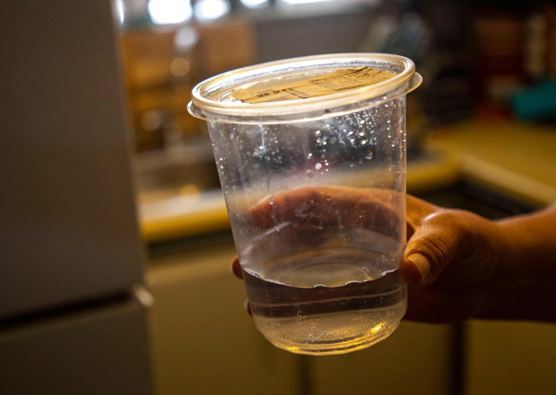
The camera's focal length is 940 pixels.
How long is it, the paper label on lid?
8cm, roughly.
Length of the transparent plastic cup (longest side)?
Roughly 15cm.
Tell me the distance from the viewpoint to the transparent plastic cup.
The transparent plastic cup sits about 47cm away.
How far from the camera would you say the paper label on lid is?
The depth is 47cm.
